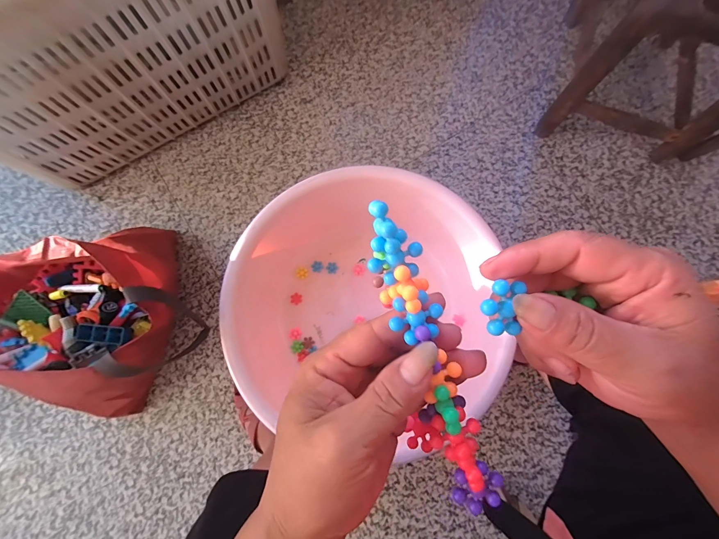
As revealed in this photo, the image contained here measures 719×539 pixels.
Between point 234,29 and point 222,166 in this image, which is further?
point 222,166

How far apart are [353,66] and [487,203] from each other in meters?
0.49

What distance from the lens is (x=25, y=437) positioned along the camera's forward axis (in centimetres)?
65.3

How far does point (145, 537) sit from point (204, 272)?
0.54 meters

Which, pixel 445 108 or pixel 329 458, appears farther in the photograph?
pixel 445 108

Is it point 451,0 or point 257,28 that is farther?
point 451,0

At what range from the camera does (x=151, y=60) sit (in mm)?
557

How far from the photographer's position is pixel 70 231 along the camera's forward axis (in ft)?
2.40

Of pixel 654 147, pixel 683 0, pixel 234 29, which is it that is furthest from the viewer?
pixel 654 147

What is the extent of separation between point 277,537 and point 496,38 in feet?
3.51

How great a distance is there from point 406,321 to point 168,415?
715 millimetres

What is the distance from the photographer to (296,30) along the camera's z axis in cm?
82.8

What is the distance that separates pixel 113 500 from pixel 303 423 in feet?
2.56

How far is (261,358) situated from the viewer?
554 mm

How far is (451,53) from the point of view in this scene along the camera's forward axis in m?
0.81

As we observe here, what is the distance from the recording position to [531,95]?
783 millimetres

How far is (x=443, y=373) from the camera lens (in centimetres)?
15.6

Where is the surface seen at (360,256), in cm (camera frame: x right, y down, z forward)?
(0.1, -2.9, 70.6)

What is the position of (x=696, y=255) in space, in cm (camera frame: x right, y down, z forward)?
(75.1, -3.1, 69.4)

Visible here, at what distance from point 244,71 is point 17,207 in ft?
2.10

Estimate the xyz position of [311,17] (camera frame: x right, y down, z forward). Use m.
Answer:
(-0.129, -0.677, 0.835)

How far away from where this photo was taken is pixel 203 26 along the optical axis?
55.7cm

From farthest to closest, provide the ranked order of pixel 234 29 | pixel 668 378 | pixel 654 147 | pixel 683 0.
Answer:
1. pixel 654 147
2. pixel 234 29
3. pixel 683 0
4. pixel 668 378
